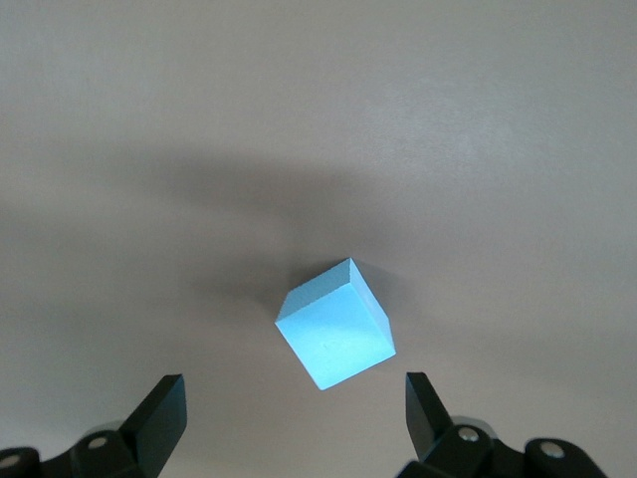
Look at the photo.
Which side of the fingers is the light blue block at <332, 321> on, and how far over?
19 millimetres right

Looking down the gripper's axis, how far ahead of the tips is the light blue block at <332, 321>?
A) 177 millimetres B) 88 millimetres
B

